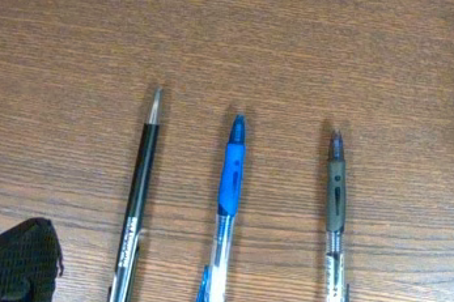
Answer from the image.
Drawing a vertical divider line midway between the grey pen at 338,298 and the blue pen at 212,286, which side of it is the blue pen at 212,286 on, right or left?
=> Left.
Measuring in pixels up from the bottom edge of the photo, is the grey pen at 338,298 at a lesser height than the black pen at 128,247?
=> Yes.
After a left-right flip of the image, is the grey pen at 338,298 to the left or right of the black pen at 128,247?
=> Left.
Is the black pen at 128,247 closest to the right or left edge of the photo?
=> Left.
